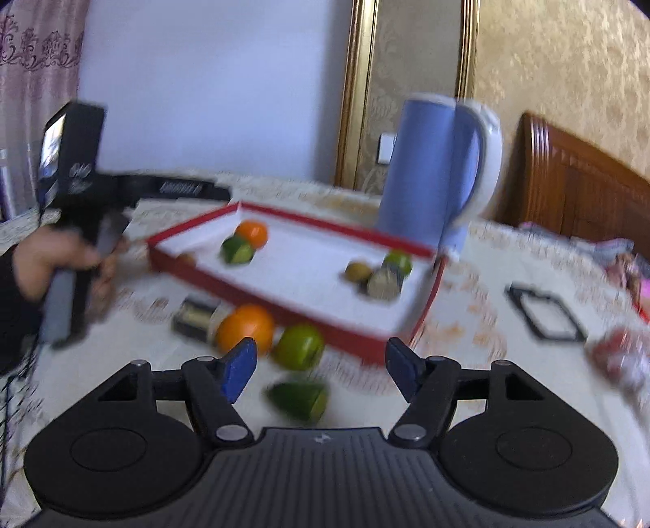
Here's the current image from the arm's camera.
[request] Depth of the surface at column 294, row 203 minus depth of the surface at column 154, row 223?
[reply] 137 mm
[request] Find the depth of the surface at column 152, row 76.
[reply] 899 mm
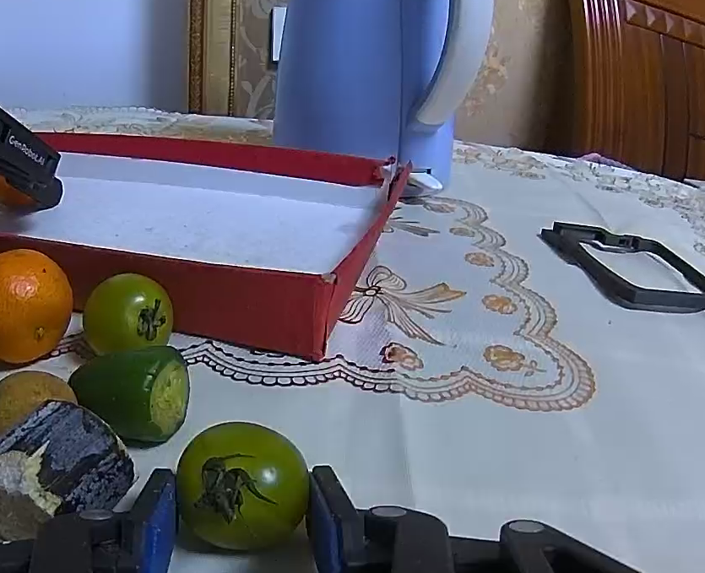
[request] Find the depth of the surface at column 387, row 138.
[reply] 455 mm
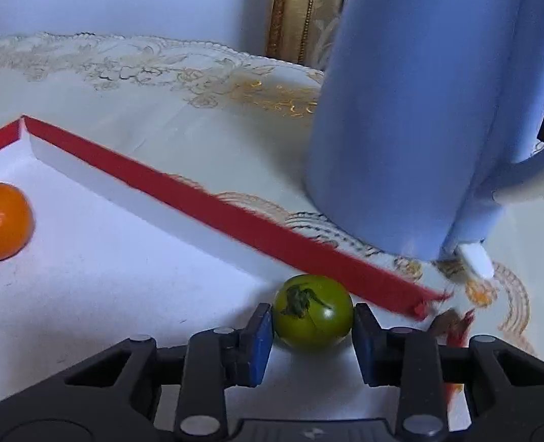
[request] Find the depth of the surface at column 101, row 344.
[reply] 157 mm
